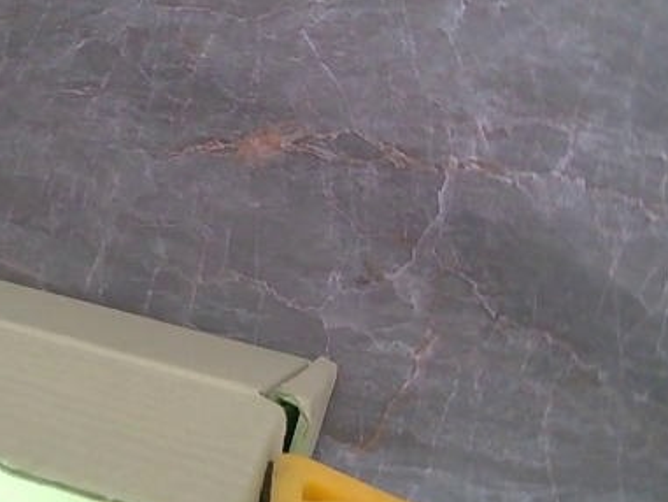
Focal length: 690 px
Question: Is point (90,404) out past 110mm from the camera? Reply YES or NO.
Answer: NO

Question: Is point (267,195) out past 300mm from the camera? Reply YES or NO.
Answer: NO

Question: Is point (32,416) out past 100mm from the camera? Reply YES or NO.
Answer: NO

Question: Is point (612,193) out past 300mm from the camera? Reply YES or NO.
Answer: NO

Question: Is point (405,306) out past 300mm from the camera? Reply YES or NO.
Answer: NO

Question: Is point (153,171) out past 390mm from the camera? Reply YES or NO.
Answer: NO

